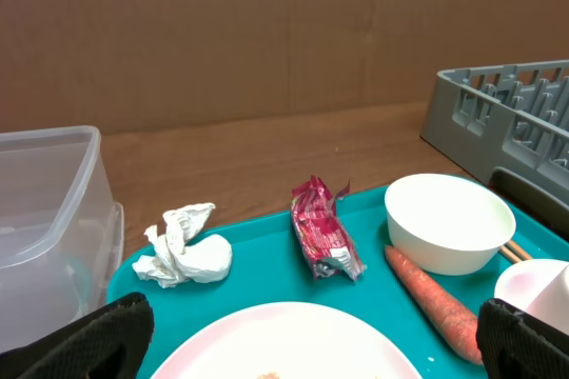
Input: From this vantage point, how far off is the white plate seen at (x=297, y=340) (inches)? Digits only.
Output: 9.8
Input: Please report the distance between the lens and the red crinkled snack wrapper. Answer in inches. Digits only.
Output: 12.7
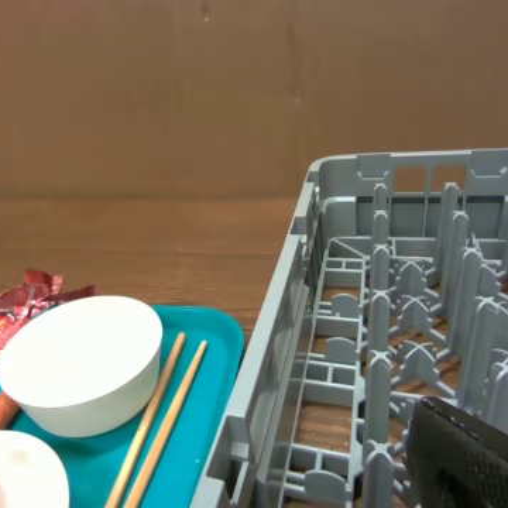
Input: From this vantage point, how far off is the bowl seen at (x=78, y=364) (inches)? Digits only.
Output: 12.9
